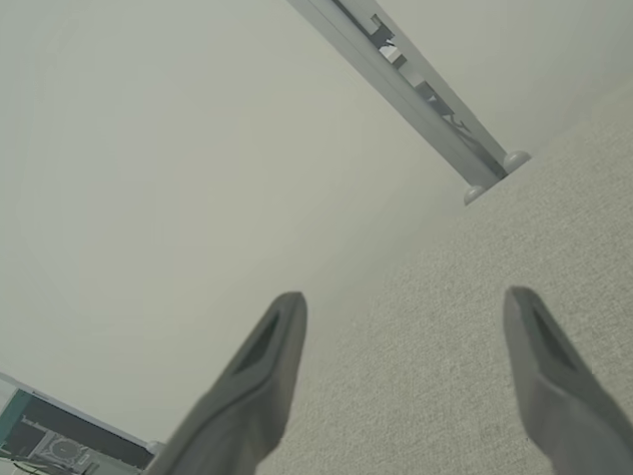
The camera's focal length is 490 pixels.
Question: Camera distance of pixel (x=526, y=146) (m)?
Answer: About 0.647 m from the camera.

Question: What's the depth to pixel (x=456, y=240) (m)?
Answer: It's roughly 0.387 m from the lens.

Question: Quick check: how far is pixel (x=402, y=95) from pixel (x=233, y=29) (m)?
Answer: About 0.221 m, straight-line.

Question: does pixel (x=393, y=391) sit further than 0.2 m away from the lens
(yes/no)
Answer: Yes

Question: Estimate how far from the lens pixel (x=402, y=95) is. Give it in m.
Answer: About 0.645 m.

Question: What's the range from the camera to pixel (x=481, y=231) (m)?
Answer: Somewhere near 0.362 m.

